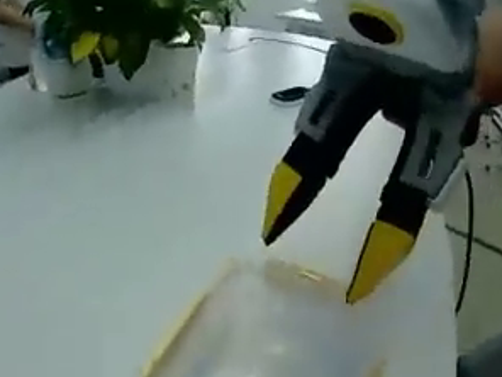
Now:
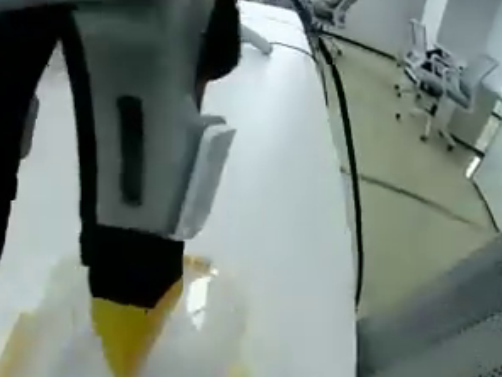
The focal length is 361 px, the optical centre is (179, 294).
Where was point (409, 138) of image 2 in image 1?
[498, 192]
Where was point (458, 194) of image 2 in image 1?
out of view
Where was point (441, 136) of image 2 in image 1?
out of view
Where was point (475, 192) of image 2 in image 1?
out of view
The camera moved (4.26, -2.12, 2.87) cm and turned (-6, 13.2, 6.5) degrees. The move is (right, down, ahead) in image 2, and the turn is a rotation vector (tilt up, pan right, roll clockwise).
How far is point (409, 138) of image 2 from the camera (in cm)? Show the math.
In image 1: (498, 192)
Lens distortion: too large to triangulate
Depth by eye ~ 222.6 cm
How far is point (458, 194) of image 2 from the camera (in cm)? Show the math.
In image 1: out of view, so can't triangulate
Depth by eye ~ 187.4 cm
